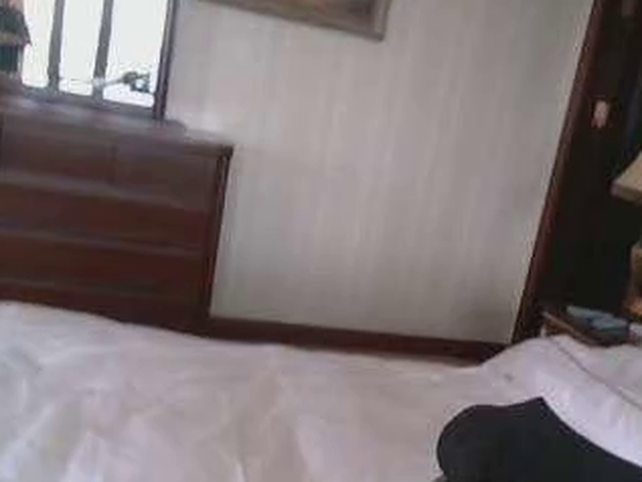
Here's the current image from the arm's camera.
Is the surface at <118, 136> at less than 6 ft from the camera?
No.
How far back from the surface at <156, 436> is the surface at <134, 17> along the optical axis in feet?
7.0 ft.
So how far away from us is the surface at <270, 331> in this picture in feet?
11.9 ft.
